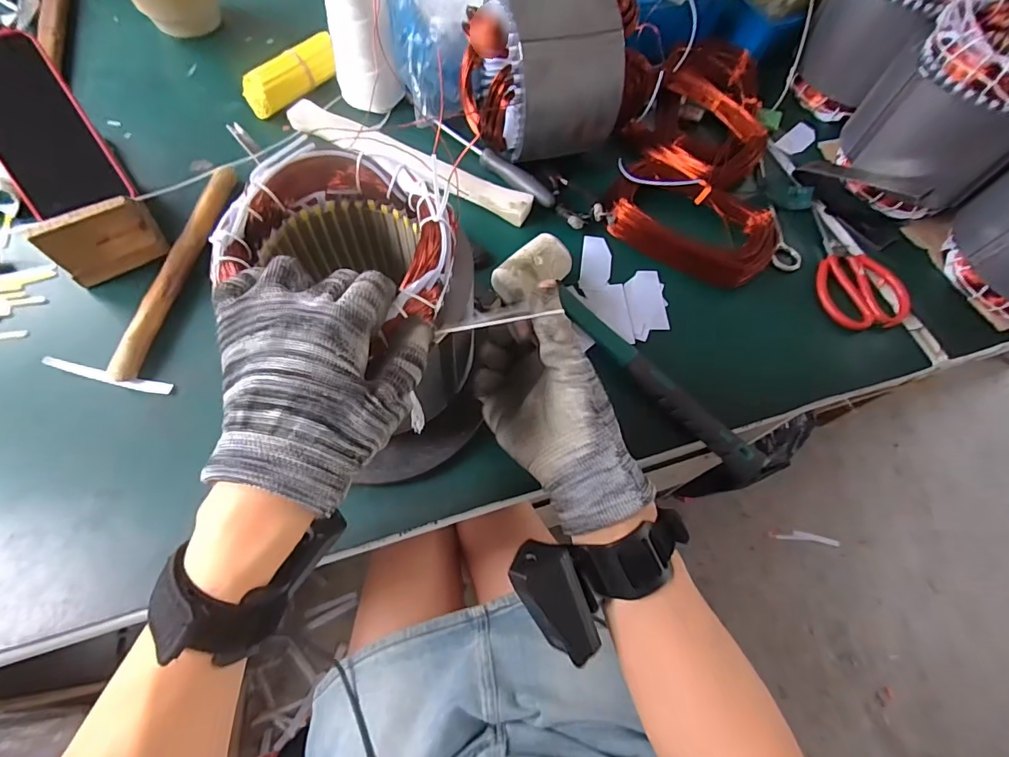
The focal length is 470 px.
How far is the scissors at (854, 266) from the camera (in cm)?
50.2
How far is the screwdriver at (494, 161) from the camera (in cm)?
53.0
